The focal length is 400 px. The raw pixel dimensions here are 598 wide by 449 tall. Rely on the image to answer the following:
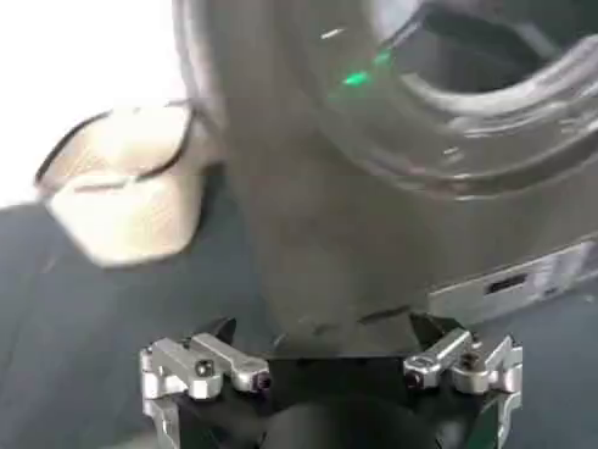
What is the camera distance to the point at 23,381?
1.813 feet

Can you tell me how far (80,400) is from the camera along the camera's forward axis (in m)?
0.508

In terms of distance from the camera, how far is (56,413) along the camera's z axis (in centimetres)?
50.0

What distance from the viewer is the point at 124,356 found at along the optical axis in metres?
0.550

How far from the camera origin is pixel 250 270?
2.085 feet

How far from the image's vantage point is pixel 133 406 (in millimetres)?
485

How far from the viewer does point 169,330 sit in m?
0.573

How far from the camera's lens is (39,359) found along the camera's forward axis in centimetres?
57.7
